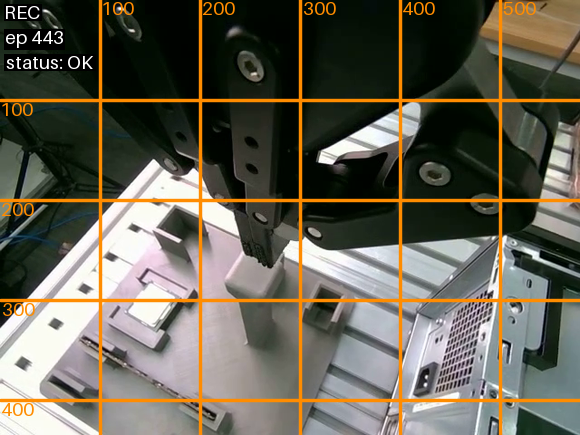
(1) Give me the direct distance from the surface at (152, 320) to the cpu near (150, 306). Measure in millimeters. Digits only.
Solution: 13
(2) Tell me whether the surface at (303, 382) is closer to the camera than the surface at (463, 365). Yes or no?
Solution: No
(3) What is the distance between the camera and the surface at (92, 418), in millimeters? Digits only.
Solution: 295
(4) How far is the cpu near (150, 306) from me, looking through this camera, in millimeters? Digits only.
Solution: 334
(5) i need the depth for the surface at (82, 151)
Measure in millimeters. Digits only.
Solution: 1544
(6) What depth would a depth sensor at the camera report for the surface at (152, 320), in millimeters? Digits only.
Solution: 328
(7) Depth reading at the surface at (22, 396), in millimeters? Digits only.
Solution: 308
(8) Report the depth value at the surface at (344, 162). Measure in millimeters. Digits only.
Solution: 112
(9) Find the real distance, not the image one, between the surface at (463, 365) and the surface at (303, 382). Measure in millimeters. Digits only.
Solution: 142
